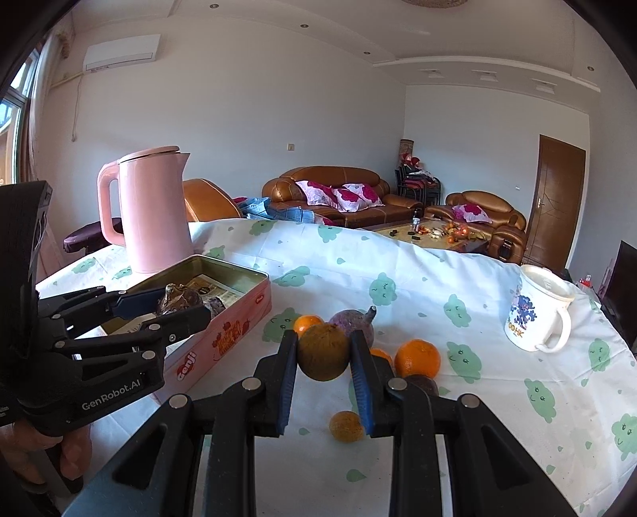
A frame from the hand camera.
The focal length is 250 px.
<question>Check whether the distance from the camera to the surface at (454, 127) exceeds 7.9m.</question>
<answer>No</answer>
<question>The surface at (356, 458) is how far from the surface at (454, 127)? Round it. Answer in a sentence.</question>
<answer>They're about 4.6m apart.</answer>
<question>How far back from the lens is the surface at (301, 150)? Round it. Answer in a sentence.</question>
<answer>I'd estimate 2.8m.</answer>
<question>I'd like to know how much farther the surface at (360, 177) is than the surface at (356, 458) from where the camera is. Round it. Tell me briefly.</question>
<answer>3.1m behind.</answer>
<question>depth of the surface at (305, 205)
Round it. Tell me briefly.</question>
<answer>Somewhere near 2.3m.</answer>
<question>What's the range from the camera to the surface at (413, 189)? Round it. Tell me briefly.</question>
<answer>About 3.6m.</answer>
<question>What's the depth of the surface at (176, 110) in this frame? Round it. Tell me briefly.</question>
<answer>1.7m, roughly.</answer>
<question>For the log: distance between the surface at (360, 177) and the surface at (305, 205)? Round it. Tell me briefly.</question>
<answer>Roughly 1.4m.</answer>
